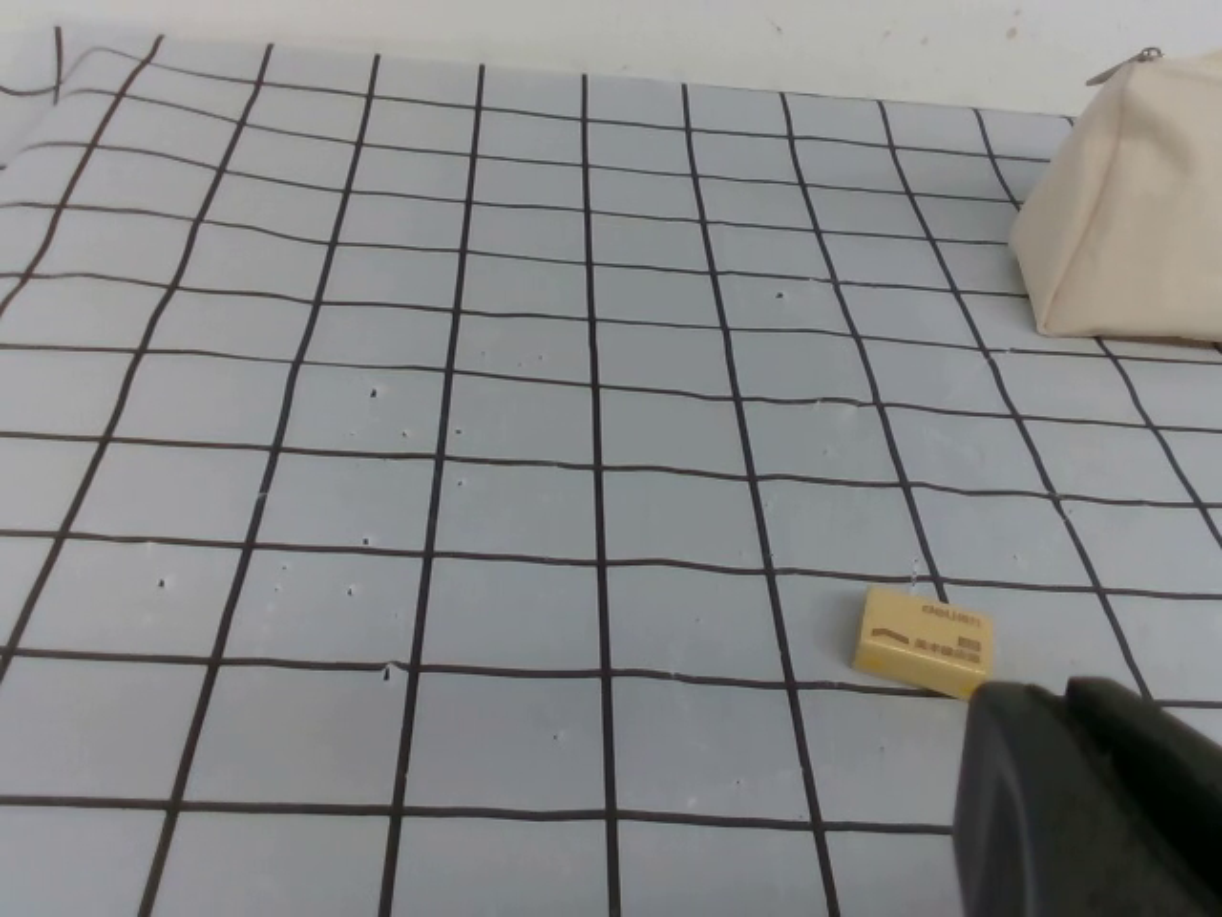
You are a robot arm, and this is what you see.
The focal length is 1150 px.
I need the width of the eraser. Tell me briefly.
2.2 centimetres or so.
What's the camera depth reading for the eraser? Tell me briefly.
The depth is 29.3 centimetres.
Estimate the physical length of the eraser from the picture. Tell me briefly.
Estimated 3.3 centimetres.
